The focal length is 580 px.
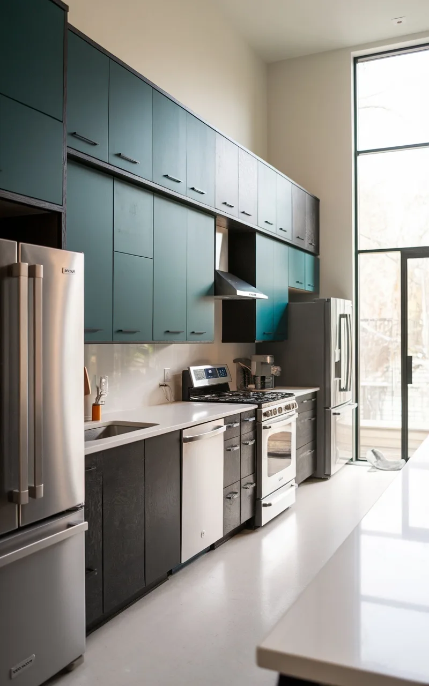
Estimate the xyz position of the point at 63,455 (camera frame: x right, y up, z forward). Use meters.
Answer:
(-0.58, -0.43, 2.25)

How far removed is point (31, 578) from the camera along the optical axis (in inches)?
82.7

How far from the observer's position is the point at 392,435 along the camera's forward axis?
20.3ft

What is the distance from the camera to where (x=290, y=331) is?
5.77 m

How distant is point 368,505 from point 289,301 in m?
2.54

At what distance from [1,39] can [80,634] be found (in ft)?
7.58

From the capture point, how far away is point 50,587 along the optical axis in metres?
2.19

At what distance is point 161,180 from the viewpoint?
11.5 feet

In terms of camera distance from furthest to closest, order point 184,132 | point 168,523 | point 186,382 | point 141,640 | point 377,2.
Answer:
point 377,2 → point 186,382 → point 184,132 → point 168,523 → point 141,640

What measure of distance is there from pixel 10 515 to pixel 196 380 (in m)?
2.62

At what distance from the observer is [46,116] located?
2.37 m

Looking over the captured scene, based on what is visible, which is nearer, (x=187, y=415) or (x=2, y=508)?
(x=2, y=508)

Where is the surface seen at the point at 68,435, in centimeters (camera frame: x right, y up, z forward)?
(-57, -36, 227)

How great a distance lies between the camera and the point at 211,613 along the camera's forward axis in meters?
2.85

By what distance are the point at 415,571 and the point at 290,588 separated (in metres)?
2.21

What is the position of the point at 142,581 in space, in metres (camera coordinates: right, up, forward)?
(-0.36, -1.18, 2.90)

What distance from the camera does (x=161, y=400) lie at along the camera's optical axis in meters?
4.29

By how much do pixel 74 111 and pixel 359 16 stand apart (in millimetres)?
3979

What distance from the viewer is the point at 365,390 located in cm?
630

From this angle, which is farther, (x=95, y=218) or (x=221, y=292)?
(x=221, y=292)

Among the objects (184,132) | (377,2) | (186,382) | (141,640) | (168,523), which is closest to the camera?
(141,640)

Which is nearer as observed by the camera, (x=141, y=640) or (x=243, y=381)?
(x=141, y=640)

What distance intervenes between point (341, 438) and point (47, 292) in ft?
14.2
